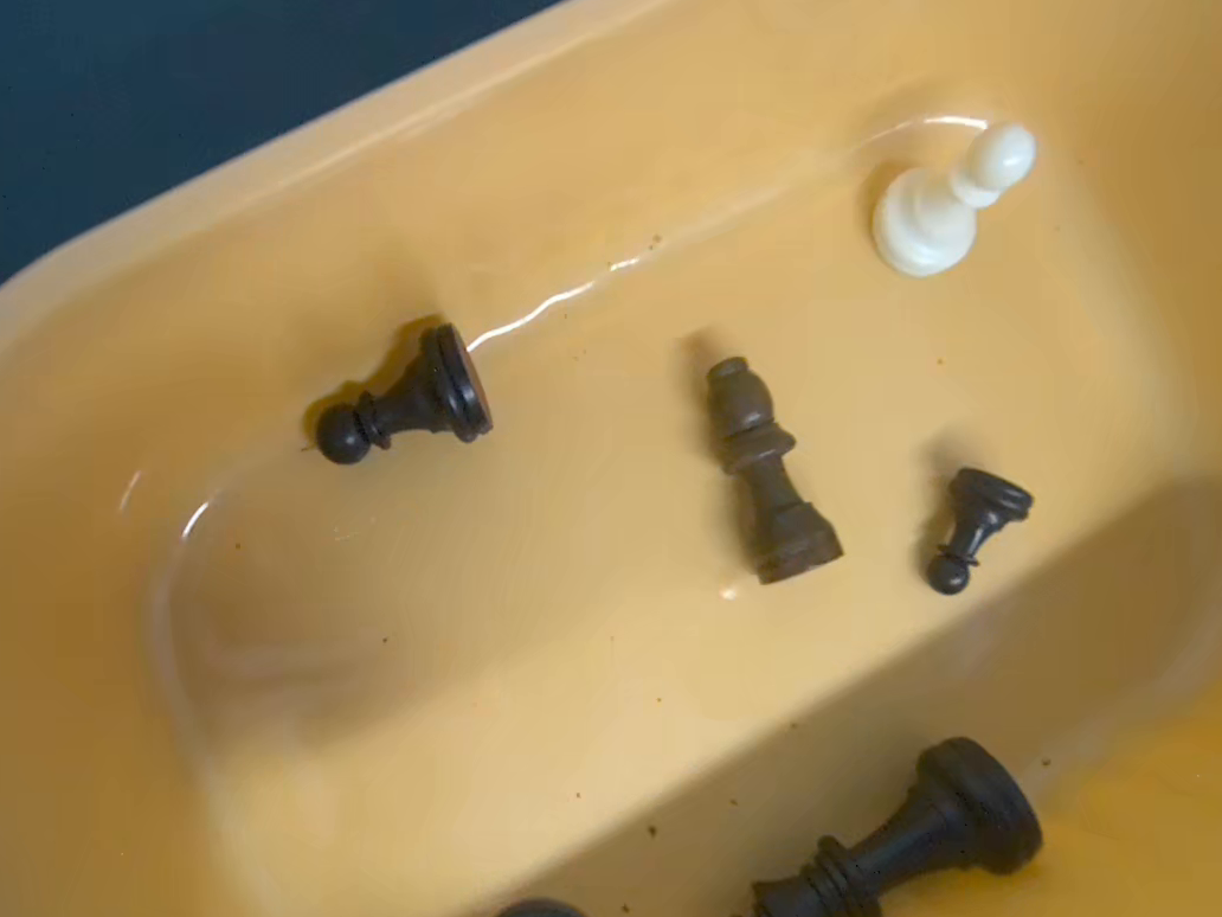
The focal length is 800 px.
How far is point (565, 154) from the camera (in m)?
0.122
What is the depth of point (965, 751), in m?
0.153
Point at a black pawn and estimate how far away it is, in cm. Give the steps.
Location: (433, 398)
Edge pixels: (316, 431), (476, 375)
Span in pixels = √((476 - 316)² + (431 - 375)²) = 170 px
Physical span ≈ 3.2 cm
Depth = focal length × physical span / span in pixels = 800 × 3.2 / 170 = 15.1 cm
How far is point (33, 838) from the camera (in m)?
0.106
